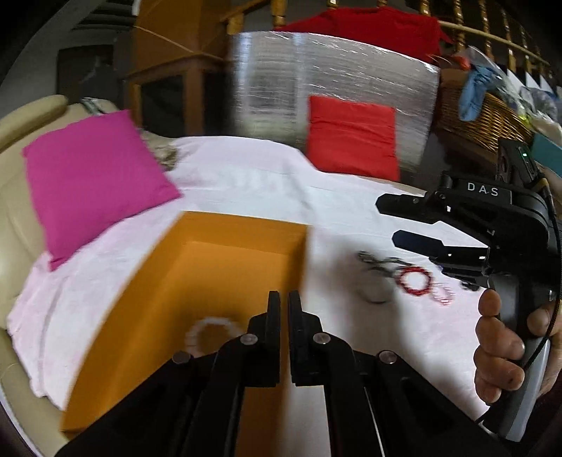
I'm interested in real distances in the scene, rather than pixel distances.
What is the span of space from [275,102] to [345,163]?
46.9 cm

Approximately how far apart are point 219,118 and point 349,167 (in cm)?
67.3

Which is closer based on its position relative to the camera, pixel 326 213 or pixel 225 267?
pixel 225 267

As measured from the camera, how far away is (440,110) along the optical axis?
640mm

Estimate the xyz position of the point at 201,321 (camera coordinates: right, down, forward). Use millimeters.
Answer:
(-92, 94, 229)

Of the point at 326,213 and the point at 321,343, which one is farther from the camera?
the point at 326,213

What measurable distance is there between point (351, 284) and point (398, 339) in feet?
0.345

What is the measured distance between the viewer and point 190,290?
271 mm

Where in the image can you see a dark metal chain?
(379,262)

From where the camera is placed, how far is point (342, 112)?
31.02 inches

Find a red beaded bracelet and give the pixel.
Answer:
[416,279]

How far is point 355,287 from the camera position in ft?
0.950

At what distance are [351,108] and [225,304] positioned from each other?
93.2 centimetres

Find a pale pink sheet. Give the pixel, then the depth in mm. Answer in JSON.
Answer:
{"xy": [245, 183], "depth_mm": 563}

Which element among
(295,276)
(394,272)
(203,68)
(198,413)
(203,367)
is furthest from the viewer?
(203,68)

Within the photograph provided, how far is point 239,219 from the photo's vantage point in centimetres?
30.3

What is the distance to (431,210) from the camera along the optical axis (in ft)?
0.405

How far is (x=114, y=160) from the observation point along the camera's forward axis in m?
0.378

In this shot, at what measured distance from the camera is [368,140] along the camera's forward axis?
0.766 metres

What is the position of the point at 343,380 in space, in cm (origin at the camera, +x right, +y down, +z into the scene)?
(1.9, 4.3, 5.5)

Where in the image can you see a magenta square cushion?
(91, 179)
